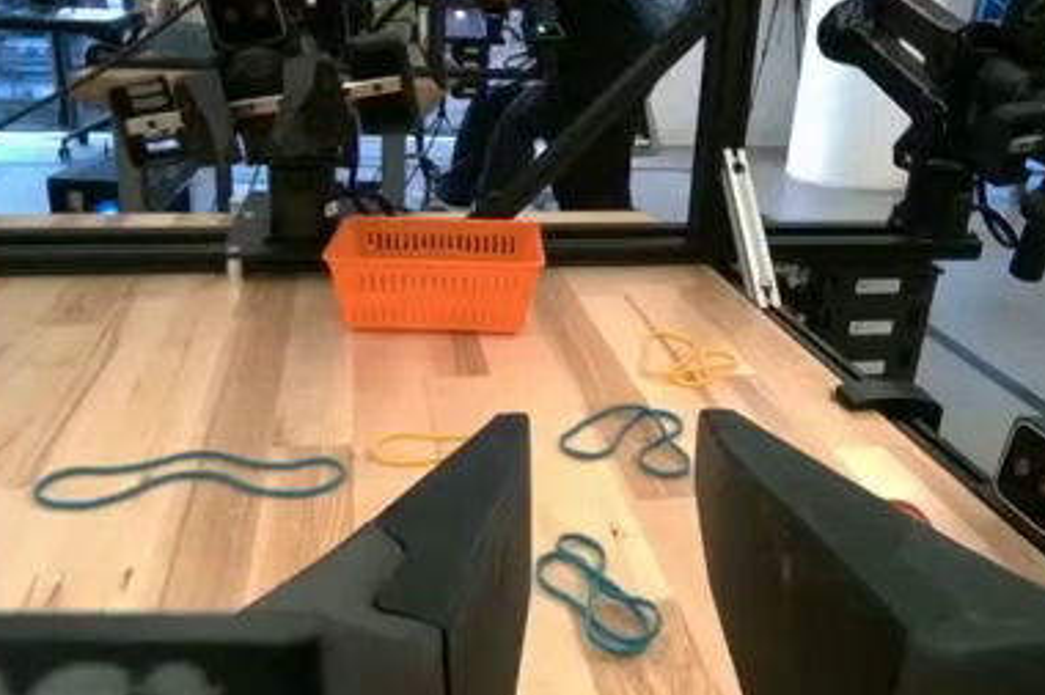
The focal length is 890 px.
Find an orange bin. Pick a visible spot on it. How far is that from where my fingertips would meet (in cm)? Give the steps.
Where the fingertips would meet: pixel (624, 453), depth ≈ 11.0 cm
Orange bin: pixel (441, 276), depth ≈ 62.1 cm
Ahead = object depth - fingertip depth = 62.1 - 11.0 = 51.1 cm
Right of the fingertips ≈ -8.0 cm
Down from the fingertips ≈ -3.4 cm
Total distance = sqrt(ahead^2 + right^2 + down^2) = sqrt(51.1^2 + (-8.0)^2 + (-3.4)^2) = 51.8 cm
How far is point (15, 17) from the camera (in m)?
3.679
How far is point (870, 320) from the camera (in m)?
0.864
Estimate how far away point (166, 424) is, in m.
0.500
